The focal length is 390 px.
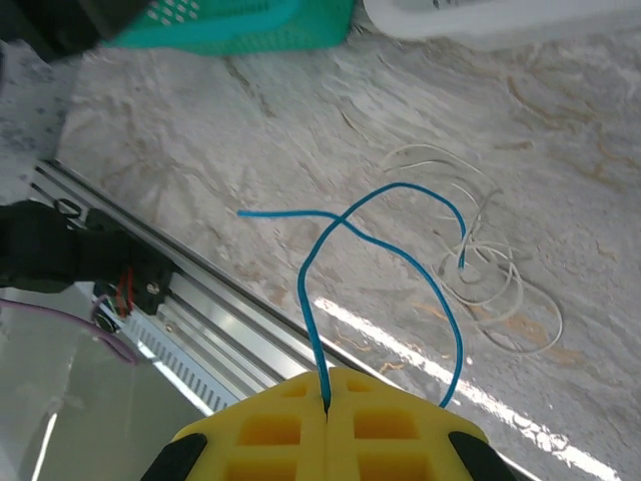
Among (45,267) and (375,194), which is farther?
(45,267)

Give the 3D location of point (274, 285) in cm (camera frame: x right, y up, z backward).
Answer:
(-4.4, -4.2, -37.1)

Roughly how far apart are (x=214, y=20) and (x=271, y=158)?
132 mm

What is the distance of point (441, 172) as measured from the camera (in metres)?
0.295

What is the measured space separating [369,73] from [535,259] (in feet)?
0.655

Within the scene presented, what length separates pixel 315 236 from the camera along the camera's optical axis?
35.0 centimetres

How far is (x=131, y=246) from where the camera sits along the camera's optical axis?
48.0cm

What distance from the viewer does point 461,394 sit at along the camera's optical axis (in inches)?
10.87

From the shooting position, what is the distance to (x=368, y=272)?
1.052ft

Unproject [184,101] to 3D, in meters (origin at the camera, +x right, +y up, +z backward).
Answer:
(-0.162, 0.165, -0.460)

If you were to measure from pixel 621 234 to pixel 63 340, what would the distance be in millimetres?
669

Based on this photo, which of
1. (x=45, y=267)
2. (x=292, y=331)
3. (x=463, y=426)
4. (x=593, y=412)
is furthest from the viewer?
(x=45, y=267)

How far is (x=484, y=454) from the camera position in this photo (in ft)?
0.188

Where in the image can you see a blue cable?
(400, 184)

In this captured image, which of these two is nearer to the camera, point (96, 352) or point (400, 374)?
point (400, 374)

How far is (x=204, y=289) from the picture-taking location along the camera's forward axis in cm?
42.3

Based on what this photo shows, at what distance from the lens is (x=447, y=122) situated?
0.294m

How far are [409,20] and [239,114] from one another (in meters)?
0.246
